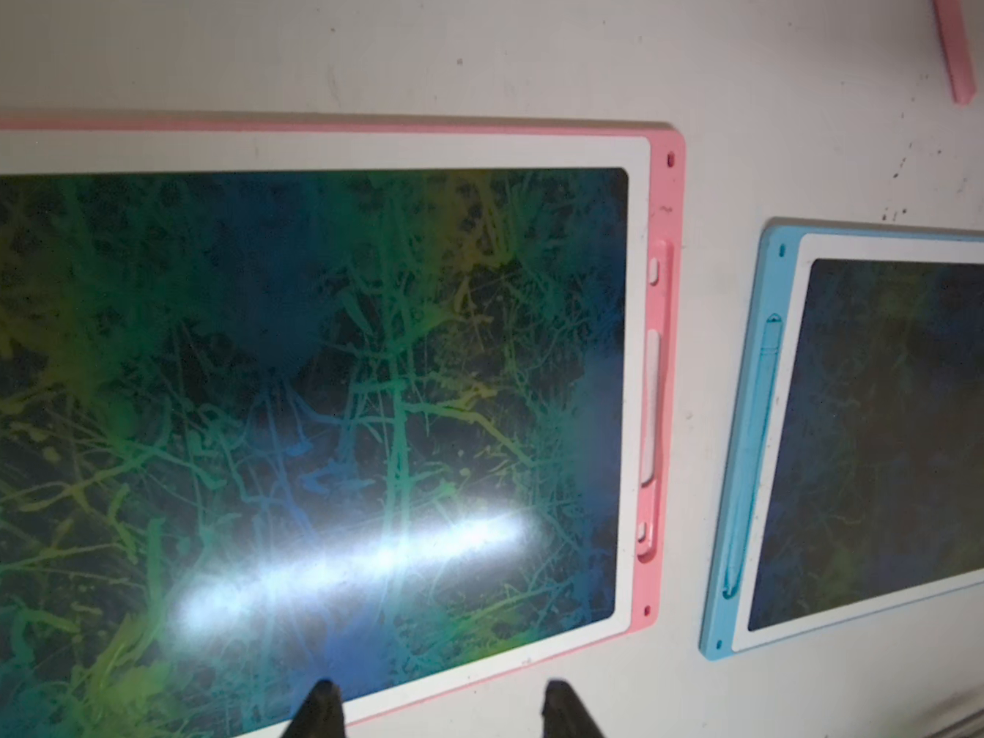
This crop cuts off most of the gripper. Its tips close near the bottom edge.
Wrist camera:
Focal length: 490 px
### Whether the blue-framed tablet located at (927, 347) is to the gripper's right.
yes

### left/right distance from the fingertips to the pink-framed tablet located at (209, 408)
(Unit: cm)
6.9 cm to the left

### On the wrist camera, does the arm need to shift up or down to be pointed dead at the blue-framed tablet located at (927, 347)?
up

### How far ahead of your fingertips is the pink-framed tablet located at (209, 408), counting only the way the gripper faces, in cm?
roughly 7.0 cm

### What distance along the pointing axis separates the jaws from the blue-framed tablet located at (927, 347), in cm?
roughly 17.0 cm

